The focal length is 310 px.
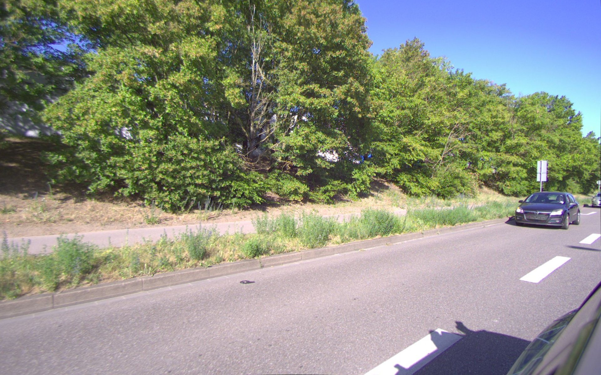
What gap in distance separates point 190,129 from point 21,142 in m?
6.29

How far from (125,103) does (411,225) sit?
29.1ft

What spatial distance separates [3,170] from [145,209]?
4.12 metres

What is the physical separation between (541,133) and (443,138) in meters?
17.3

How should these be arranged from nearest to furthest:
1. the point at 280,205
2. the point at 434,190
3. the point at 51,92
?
the point at 51,92
the point at 280,205
the point at 434,190

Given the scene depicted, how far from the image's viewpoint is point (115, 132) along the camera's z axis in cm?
830

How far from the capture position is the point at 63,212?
810 centimetres

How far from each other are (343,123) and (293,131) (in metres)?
5.03

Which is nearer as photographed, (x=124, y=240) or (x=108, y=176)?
(x=124, y=240)

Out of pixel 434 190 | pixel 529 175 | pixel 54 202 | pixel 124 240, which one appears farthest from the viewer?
pixel 529 175

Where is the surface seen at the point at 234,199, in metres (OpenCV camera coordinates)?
(-2.09, 0.51, 10.44)

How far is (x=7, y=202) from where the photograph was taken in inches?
310

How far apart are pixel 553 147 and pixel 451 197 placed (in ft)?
81.4

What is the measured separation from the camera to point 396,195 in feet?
61.9

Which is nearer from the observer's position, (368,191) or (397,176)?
(368,191)

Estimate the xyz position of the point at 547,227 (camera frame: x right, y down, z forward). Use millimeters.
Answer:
(9922, 1650, 12315)

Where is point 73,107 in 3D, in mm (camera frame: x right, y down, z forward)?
(-5823, -1923, 8125)

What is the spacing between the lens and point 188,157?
9636 mm

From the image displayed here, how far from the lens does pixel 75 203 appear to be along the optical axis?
8.67 metres

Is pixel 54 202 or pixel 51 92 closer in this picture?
pixel 54 202

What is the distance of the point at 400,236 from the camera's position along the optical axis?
28.7ft

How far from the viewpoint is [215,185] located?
33.5 feet

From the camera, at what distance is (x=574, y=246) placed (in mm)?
8157
